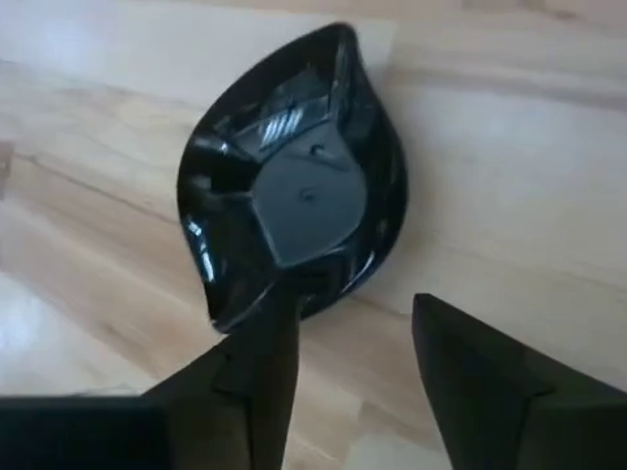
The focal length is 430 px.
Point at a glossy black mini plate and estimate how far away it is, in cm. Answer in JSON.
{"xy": [291, 180], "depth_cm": 14.9}
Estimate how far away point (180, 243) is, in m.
0.199
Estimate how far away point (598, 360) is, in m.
0.122
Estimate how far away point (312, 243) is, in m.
0.144
